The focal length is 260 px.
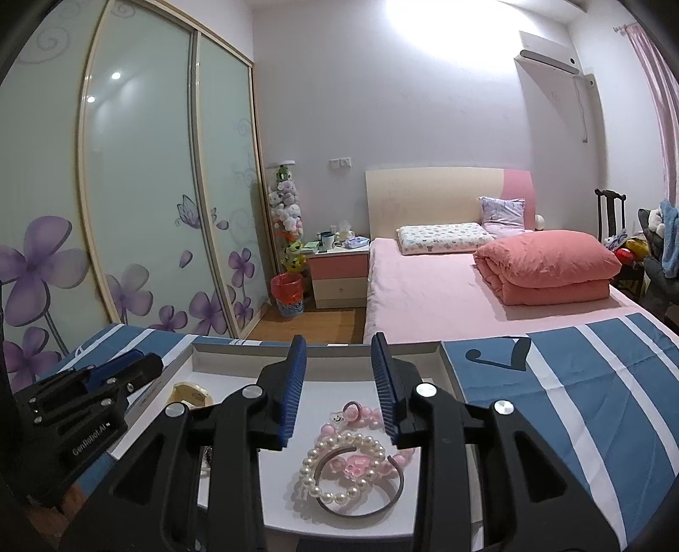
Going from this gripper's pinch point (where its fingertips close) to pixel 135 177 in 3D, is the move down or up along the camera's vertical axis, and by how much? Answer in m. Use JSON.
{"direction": "up", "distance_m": 0.478}

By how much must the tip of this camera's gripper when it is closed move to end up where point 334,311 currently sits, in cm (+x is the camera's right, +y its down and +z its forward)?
(-3.9, 24.0, 187.9)

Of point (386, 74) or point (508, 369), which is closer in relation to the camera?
point (508, 369)

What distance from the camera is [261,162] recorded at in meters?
2.067

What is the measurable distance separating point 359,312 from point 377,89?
1.813m

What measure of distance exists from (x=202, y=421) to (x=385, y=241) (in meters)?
1.976

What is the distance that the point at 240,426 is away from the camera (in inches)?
2.39

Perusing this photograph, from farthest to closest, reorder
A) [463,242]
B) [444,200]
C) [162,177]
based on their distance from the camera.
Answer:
[444,200]
[463,242]
[162,177]

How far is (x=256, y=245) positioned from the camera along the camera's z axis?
80.21 inches

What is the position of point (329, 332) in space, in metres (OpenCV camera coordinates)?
(-0.068, 0.384, 1.749)

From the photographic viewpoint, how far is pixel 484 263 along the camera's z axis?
1242 mm

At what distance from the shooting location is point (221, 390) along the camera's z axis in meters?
0.272

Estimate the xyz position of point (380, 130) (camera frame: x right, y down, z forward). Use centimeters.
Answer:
(33.5, -116.1, 185.5)

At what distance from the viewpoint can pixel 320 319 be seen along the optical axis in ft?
6.309

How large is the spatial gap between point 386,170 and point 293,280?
1140mm

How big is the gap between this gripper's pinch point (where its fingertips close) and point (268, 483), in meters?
0.149

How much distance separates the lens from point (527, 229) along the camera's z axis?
177.7 cm

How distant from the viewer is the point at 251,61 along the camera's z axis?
5.570 feet

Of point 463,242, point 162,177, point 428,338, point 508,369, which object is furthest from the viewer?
point 463,242

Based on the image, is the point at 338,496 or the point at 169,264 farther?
the point at 169,264

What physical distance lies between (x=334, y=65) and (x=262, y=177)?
1.193 m

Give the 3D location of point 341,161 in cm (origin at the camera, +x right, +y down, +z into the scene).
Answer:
(1.9, -92.8, 198.9)

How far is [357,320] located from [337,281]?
33.1 cm

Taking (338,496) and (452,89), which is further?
(452,89)

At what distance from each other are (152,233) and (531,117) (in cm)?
293.6

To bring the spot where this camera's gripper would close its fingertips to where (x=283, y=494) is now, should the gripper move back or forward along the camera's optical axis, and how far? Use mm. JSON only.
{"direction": "forward", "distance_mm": 20}

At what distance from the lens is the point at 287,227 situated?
6.620 feet
